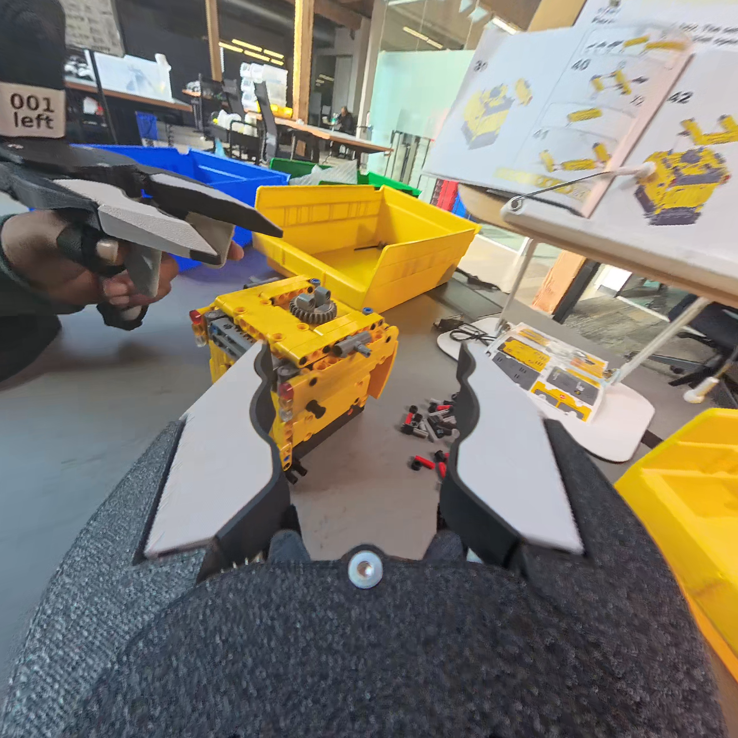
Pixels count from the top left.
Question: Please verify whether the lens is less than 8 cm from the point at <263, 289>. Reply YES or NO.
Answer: NO.

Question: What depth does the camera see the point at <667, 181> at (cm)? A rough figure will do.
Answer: ~23 cm.

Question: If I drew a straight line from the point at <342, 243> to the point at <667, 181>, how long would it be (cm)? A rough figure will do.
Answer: ~44 cm.

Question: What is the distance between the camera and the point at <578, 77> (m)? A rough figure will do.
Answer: ~0.25 m.

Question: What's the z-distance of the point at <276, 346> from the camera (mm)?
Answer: ~156 mm.

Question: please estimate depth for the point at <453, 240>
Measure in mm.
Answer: ~454 mm.

